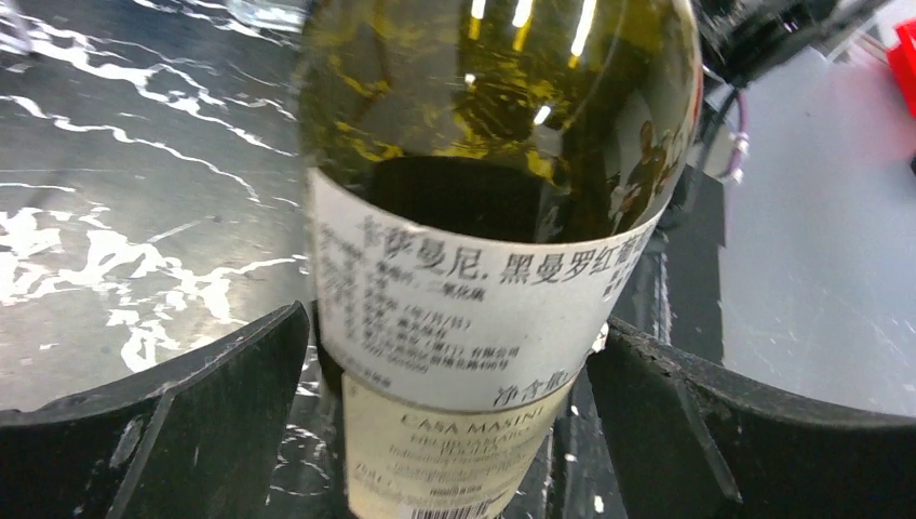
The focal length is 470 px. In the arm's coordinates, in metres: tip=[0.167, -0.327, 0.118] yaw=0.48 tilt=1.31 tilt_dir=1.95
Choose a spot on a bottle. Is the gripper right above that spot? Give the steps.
Bottle: at (497, 112)
Spot straight below the gripper: (442, 319)
Offset right in the picture ~ -0.024 m, after correcting for the viewing angle (in raw pixels, the point is right of the landing spot)
Offset up in the picture ~ 0.004 m
Picture right, in the arm's axes = (cos(yaw), sin(yaw)) = (cos(0.48), sin(0.48)) = (0.887, 0.462)
Picture up, in the arm's axes = (-sin(yaw), cos(yaw)) = (-0.462, 0.887)
Move = offset right * picture right + offset up * picture up = -0.024 * (0.887, 0.462) + 0.004 * (-0.462, 0.887) = (-0.023, -0.008) m
New position = tip + move = (0.167, -0.327) + (-0.023, -0.008) = (0.144, -0.335) m
Length of the move = sqrt((-0.023)**2 + (-0.008)**2) = 0.024 m
Lined up (within 0.02 m)? 0.024 >= 0.02, so no
